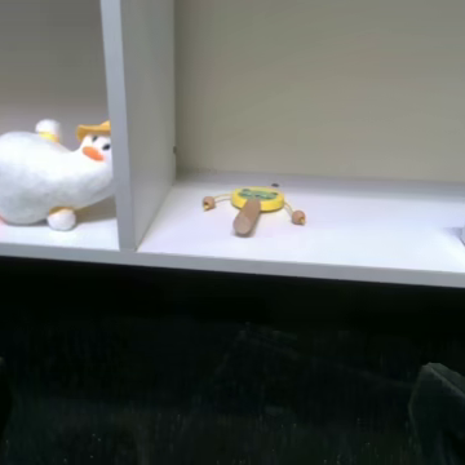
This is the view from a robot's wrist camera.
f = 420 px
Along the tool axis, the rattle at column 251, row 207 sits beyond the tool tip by 27.2 centimeters.
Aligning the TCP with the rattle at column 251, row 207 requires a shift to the right.
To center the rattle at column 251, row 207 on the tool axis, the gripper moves 2.9 centimeters to the right and 8.2 centimeters down.
